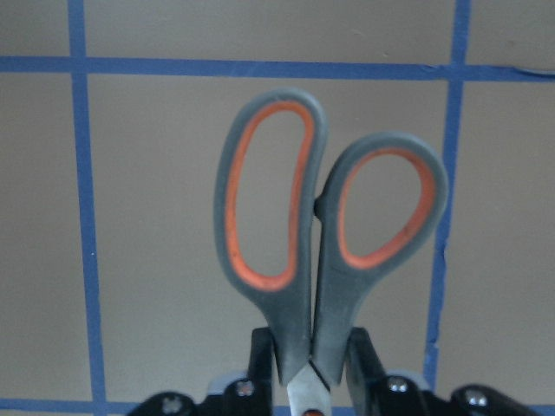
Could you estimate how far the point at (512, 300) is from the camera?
Roughly 0.281 m.
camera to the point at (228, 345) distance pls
Roughly 0.288 m.
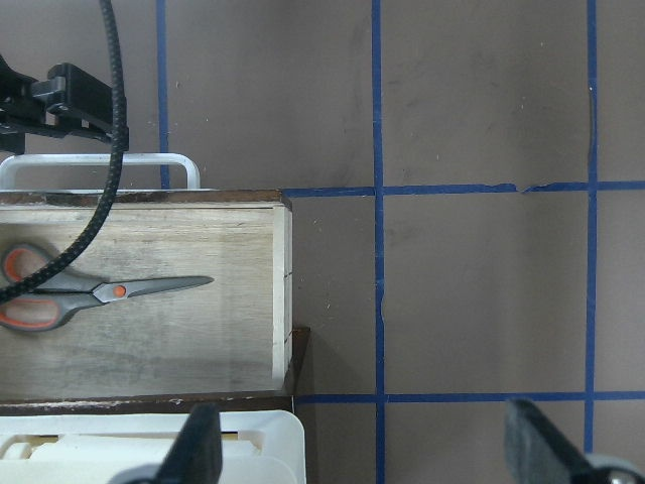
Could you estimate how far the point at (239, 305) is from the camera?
Roughly 0.417 m.
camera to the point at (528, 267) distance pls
Roughly 0.533 m.
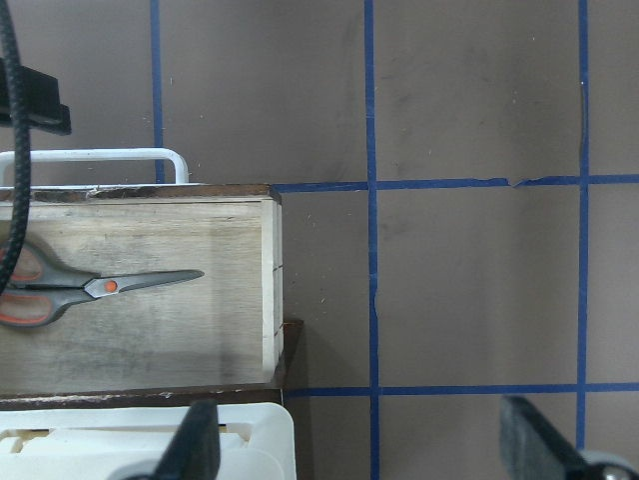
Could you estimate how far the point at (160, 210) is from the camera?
Roughly 0.376 m.
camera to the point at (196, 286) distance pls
Roughly 0.415 m.
